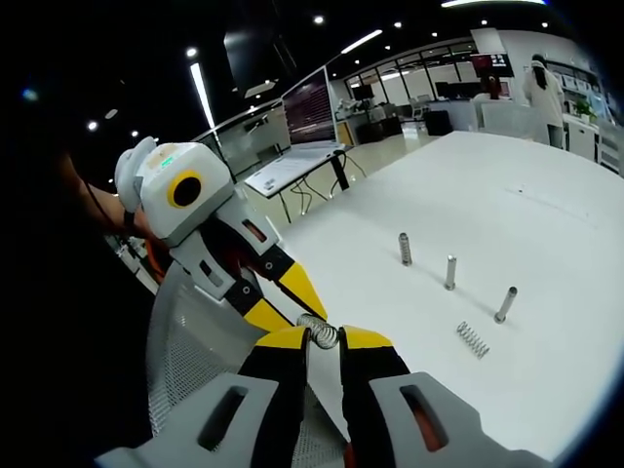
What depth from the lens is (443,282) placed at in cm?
25.9

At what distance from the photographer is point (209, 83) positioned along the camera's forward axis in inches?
125.29

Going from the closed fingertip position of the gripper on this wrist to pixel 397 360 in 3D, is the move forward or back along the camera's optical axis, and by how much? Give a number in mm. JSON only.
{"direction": "back", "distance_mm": 55}

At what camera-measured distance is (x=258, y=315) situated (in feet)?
0.443

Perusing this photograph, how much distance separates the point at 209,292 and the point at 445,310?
10.52 inches

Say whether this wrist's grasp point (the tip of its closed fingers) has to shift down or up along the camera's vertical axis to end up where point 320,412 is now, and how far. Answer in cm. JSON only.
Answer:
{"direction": "down", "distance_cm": 15.2}

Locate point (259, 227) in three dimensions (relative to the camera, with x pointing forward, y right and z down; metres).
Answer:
(0.161, -0.048, -0.009)

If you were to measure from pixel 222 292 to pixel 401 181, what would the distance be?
576mm

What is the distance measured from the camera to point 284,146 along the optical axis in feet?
18.668

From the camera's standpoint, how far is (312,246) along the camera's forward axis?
0.470 meters

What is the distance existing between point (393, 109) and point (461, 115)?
1986mm

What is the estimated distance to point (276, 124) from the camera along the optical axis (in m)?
5.412

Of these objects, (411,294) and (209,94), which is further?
(209,94)

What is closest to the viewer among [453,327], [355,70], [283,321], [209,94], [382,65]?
[283,321]

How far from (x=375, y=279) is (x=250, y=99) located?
253.71 inches

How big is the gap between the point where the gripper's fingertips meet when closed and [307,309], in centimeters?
3.1

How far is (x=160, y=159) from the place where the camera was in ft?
0.327

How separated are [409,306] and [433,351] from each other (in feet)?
0.252

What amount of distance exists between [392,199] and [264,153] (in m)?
5.983

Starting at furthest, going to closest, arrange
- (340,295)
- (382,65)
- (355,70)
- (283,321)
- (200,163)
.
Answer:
(355,70) → (382,65) → (340,295) → (283,321) → (200,163)

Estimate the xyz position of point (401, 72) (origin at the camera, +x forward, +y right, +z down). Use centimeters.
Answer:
(403.1, 225.8, -461.9)

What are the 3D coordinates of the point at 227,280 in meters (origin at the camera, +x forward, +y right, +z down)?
(0.142, -0.069, 0.031)

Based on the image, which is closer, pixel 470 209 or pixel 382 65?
pixel 470 209

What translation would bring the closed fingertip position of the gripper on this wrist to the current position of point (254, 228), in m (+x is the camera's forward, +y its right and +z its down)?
(0.036, -0.057, -0.070)

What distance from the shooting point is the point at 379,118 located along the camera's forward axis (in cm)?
451.5

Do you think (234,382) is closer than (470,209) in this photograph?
Yes

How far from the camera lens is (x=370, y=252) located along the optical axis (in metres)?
0.378
